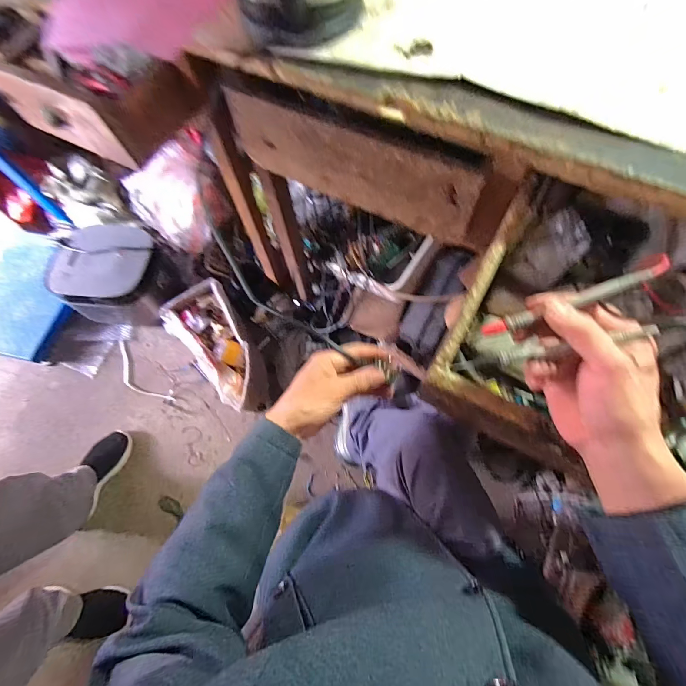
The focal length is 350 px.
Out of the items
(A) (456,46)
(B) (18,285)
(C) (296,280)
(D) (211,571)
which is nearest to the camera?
(D) (211,571)

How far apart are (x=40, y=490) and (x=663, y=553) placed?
1.12 metres

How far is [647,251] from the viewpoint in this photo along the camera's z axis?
0.42 m

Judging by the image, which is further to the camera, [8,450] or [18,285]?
[18,285]

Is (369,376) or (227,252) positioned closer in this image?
(369,376)

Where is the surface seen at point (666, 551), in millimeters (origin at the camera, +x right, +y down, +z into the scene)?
(230, 148, 249)

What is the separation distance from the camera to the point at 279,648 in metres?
0.21

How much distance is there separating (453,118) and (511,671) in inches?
18.48

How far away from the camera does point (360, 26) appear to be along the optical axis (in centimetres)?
42.1

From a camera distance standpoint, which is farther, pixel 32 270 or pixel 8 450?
pixel 32 270

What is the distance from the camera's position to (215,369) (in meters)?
0.97

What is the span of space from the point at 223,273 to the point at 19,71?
679 millimetres

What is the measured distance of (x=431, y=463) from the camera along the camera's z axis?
1.492 feet

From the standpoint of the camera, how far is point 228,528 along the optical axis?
34.7 cm

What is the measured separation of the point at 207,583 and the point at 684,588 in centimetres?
37.6

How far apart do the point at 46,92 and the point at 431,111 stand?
2.037 ft

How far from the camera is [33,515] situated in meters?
0.82

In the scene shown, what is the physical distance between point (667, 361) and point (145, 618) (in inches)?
24.83

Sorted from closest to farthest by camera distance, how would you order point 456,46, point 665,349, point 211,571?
point 211,571 < point 456,46 < point 665,349

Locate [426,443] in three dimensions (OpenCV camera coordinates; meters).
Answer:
(0.111, 0.133, 0.467)

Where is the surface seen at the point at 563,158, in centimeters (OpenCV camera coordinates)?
(21.3, -17.9, 34.0)

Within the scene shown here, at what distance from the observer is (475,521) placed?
0.43 meters

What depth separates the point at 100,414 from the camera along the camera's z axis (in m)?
1.18
